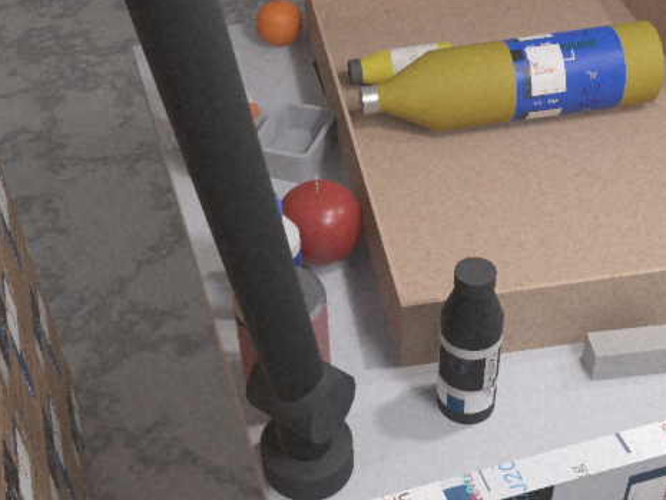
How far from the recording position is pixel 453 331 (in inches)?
29.16

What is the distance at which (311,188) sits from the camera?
3.005 ft

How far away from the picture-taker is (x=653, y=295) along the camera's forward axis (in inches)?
33.07

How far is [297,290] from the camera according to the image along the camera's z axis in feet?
2.014

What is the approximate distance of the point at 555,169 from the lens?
103.7 centimetres

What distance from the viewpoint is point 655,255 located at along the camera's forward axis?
938 mm

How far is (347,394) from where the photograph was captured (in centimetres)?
71.6

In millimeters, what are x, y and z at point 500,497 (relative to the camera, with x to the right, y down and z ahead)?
(88, 131, 530)

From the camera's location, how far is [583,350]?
0.847 metres

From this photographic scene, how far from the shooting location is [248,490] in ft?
4.966

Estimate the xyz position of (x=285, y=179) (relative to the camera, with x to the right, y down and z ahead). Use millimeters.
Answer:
(-51, -75, 1048)

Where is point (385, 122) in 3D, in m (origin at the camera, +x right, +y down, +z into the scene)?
(0.059, -0.143, 1.113)
